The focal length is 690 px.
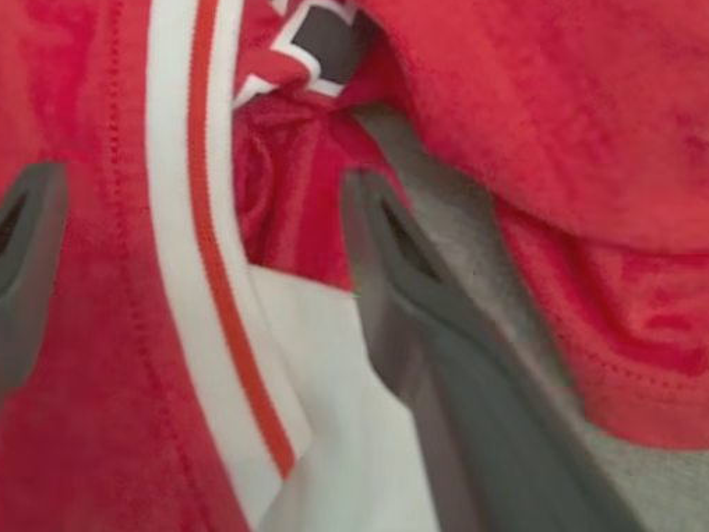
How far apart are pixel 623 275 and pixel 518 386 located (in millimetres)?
56

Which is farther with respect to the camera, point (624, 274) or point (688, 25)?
point (624, 274)

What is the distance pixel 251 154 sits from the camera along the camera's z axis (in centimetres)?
13.2

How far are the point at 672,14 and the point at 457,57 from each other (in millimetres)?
28

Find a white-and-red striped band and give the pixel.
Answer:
[183, 92]

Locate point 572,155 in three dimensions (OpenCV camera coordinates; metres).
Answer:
(0.030, -0.016, 0.106)

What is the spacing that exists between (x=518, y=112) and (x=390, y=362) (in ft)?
0.133

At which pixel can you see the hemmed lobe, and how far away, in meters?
[685,370], 0.131 meters

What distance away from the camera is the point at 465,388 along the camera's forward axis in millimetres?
74

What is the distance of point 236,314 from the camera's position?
10.2 cm

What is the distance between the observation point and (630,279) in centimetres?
12.3

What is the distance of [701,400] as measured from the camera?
0.133 metres

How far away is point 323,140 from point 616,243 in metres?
0.053

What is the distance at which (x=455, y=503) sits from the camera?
2.90 inches

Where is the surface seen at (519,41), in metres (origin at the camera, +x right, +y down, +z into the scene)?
(0.023, -0.031, 0.099)

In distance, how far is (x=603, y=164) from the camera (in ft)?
0.352

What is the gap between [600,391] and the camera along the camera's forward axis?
0.132m

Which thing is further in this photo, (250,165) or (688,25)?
(250,165)

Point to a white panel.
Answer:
[351, 496]

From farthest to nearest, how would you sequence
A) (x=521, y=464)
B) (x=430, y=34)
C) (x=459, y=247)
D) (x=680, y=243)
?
(x=459, y=247) → (x=680, y=243) → (x=430, y=34) → (x=521, y=464)
